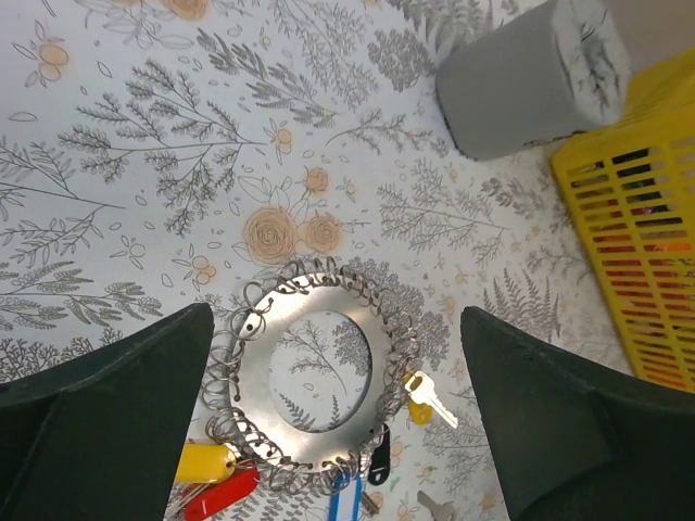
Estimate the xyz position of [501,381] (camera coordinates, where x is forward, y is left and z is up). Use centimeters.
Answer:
(11.3, -4.3, -3.1)

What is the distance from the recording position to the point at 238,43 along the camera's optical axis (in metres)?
0.285

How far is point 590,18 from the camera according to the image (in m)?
0.316

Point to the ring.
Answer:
(252, 375)

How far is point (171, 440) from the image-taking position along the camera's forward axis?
117mm

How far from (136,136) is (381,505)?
0.317 m

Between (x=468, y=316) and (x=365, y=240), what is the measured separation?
19.5cm

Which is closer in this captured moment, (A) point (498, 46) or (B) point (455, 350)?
(A) point (498, 46)

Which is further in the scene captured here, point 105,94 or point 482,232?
point 482,232

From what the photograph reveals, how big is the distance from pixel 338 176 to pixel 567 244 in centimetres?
31.1

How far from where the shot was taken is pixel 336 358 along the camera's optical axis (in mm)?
315

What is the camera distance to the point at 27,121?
22.1cm

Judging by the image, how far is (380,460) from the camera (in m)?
0.330

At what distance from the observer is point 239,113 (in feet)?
0.930

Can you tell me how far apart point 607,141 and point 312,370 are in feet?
1.159

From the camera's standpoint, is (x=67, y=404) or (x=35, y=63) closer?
(x=67, y=404)

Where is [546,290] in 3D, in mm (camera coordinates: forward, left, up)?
(460, -226, -28)

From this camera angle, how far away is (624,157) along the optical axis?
0.403 m
